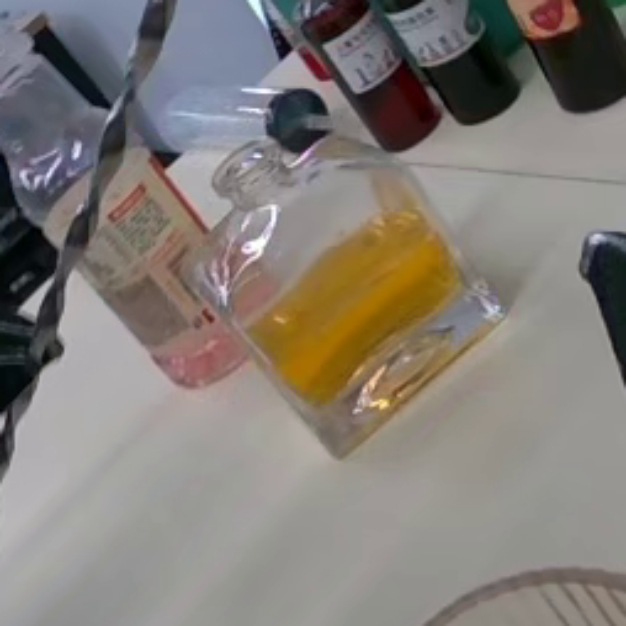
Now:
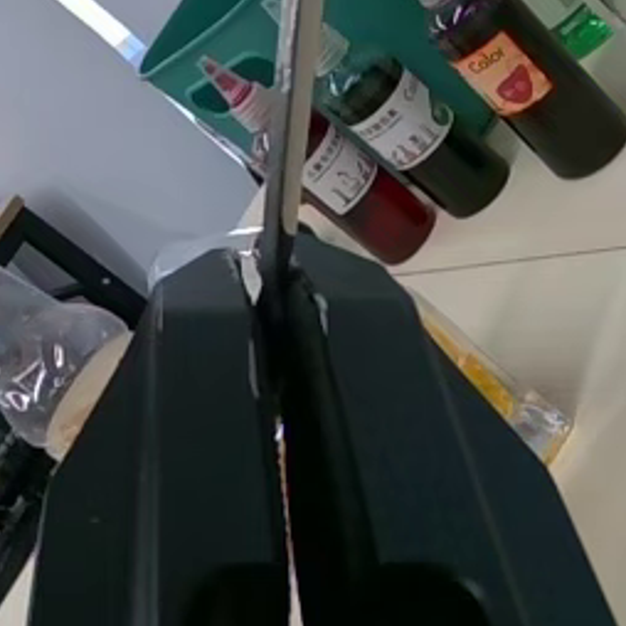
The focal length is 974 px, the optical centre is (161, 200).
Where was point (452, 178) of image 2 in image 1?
[466, 86]
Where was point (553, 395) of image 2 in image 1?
[499, 288]
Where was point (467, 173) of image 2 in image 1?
[481, 85]
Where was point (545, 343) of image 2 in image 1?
[505, 246]
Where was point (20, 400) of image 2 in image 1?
[33, 180]
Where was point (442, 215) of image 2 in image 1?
[447, 118]
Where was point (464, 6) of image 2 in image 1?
out of view
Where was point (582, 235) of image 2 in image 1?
[567, 162]
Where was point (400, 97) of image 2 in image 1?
out of view
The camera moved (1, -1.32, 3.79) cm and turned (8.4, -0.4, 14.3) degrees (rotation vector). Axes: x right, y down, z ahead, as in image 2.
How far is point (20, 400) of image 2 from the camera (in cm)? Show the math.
Match in image 1: (33, 180)
Lens distortion: small
Without the rotation = (33, 180) rotated by (-8.4, 0.4, -14.3) degrees = (55, 354)
Shift in y = 354 − 400 = -46 px
Pixels from centre = 354 − 200 = 154 px
Depth = (focal length × move down − pixels from centre × move ahead) ÷ shift = (974 × (-1.32) − 154 × 3.79) ÷ (-46) = (-1285.68 − 583.66) ÷ (-46) = -1869.34 ÷ (-46) = 40.6 cm
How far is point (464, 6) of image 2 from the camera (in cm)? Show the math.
Match in image 1: out of view, so can't triangulate
Estimated depth ≈ 40.4 cm
